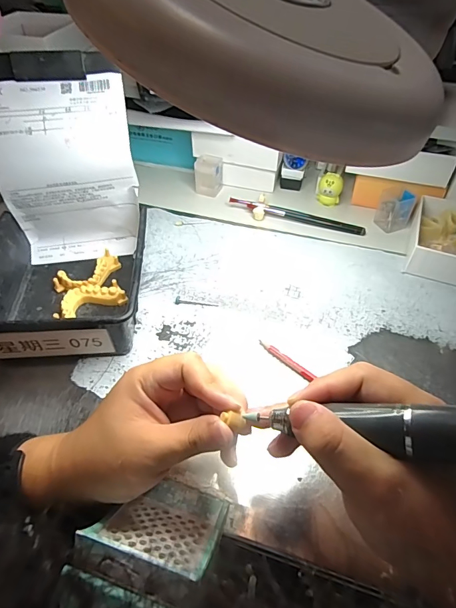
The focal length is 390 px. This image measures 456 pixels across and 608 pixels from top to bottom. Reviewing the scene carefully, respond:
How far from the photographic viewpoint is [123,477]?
237mm

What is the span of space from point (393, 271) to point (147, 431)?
0.368 meters

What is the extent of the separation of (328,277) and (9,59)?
40.7 centimetres

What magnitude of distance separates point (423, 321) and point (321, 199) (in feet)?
0.793

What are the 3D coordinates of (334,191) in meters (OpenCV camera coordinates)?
(0.151, -0.159, 0.555)

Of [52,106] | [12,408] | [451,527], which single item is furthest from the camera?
[52,106]

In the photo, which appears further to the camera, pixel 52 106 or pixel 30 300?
pixel 30 300

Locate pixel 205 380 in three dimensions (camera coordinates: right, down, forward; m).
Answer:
(-0.014, 0.049, 0.249)

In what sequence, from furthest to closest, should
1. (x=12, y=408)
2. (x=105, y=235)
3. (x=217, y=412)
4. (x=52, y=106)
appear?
1. (x=105, y=235)
2. (x=52, y=106)
3. (x=12, y=408)
4. (x=217, y=412)

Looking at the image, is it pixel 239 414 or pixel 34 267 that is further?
pixel 34 267

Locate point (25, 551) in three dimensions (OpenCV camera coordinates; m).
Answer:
(-0.154, 0.188, 0.297)

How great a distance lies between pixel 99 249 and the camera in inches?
19.31

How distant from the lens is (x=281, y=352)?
38.8 cm

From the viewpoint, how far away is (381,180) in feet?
1.777

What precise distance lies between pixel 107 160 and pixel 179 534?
35.4 cm

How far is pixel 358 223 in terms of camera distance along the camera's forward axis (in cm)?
56.2

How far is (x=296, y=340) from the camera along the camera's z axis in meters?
0.403

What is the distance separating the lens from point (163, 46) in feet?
0.535

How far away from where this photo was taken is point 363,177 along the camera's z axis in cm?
55.1

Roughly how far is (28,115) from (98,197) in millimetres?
101

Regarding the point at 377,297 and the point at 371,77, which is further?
the point at 377,297

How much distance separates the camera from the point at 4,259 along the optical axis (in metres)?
0.426

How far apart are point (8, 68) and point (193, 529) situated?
45.5 cm
